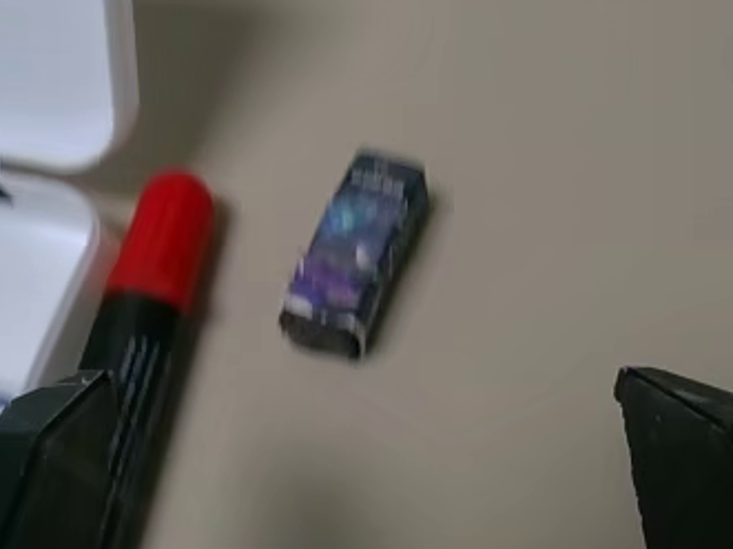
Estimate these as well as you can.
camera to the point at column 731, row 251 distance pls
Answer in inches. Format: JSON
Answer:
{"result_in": 7.4}
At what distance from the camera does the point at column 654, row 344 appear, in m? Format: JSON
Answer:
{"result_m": 0.180}
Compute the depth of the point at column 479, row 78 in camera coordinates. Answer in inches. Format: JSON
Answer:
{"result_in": 8.6}
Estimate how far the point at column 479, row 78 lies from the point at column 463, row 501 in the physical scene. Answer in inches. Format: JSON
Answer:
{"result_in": 4.1}
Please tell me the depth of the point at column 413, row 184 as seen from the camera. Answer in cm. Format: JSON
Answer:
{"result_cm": 18.6}
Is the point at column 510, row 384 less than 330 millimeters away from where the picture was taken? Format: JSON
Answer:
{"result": true}
